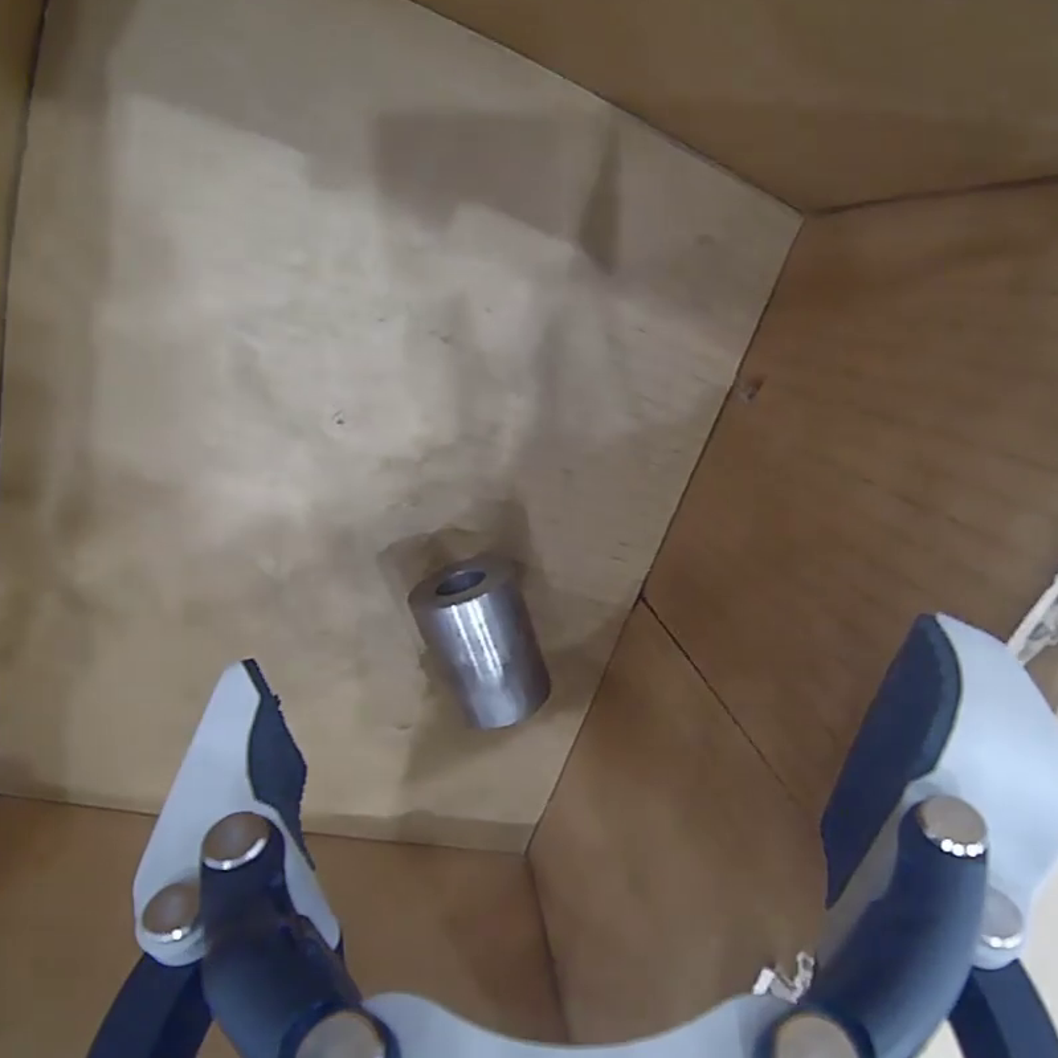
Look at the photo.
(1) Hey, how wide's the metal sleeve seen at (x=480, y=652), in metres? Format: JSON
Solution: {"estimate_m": 0.034}
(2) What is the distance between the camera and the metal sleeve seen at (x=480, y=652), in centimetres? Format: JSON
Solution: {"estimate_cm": 21.4}
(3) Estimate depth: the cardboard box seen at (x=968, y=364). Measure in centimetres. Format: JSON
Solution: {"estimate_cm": 14.4}
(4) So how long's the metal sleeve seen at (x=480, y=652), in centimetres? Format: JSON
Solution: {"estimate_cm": 5.9}
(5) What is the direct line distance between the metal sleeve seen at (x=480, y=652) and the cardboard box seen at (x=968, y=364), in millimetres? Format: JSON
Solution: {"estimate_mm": 161}
